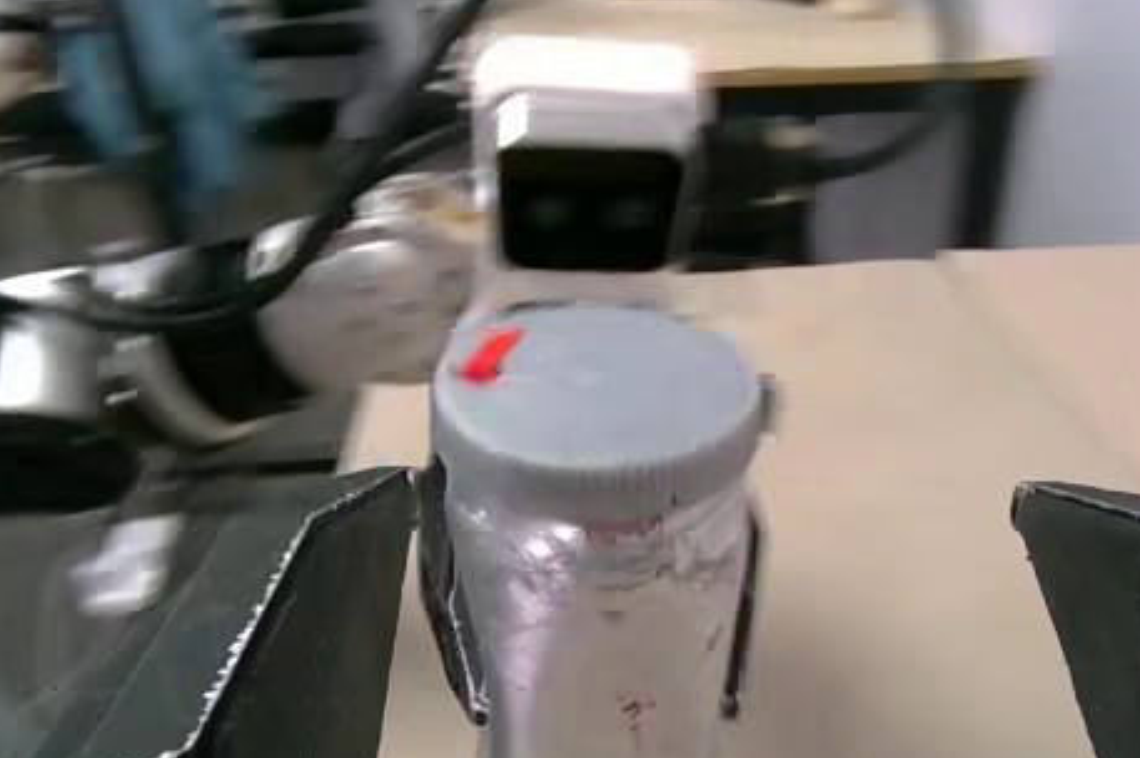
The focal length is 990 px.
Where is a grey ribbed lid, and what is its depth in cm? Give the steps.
Pixel: (619, 412)
Endpoints: (435, 413), (762, 413)
Size in pixels = 762 - 435 = 327 px
Physical size ≈ 4.8 cm
Distance = focal length × physical size / size in pixels = 990 × 4.8 / 327 = 14.5 cm
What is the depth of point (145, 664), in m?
0.062
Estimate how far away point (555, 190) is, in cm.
20.3
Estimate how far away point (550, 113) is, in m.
0.197
